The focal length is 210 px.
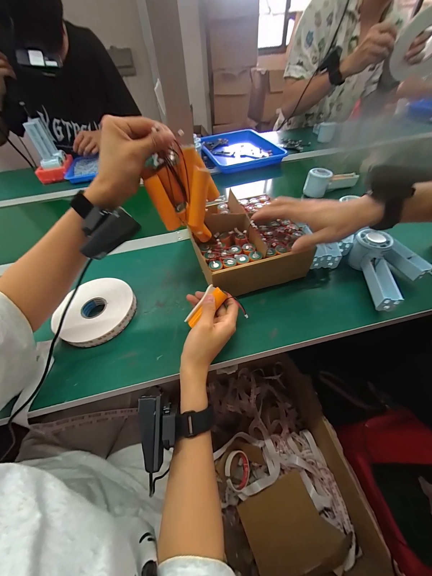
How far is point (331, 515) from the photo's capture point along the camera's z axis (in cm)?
57.8

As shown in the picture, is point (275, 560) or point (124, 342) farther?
point (275, 560)

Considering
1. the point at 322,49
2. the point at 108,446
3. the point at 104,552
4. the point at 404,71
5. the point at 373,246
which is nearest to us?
the point at 104,552

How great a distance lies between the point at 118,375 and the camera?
0.308 m

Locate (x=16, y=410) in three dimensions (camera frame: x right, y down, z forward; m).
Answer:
(-0.267, 0.164, 0.284)

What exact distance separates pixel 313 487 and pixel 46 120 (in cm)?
153.3

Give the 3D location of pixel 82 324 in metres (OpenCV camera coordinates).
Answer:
(-0.215, 0.059, 0.342)

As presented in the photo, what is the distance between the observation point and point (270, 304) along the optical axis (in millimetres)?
371

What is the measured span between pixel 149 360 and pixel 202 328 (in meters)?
0.110

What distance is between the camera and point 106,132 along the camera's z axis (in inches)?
9.53

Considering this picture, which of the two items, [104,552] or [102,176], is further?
[102,176]

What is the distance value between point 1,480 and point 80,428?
0.273 metres

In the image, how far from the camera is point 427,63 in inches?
25.78

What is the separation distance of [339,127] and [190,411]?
1106 millimetres

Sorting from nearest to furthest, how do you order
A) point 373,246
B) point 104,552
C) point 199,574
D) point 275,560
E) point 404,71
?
point 104,552, point 199,574, point 373,246, point 275,560, point 404,71

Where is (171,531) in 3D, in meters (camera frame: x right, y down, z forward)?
(-0.045, 0.243, 0.212)

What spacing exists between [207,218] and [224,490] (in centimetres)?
76.7

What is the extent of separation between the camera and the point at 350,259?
1.331ft

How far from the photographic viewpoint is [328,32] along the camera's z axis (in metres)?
0.755

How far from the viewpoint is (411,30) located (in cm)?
57.9

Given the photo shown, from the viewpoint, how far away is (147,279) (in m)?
0.422

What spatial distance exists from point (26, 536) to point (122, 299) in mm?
272

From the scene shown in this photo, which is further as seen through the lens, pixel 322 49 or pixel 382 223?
pixel 322 49
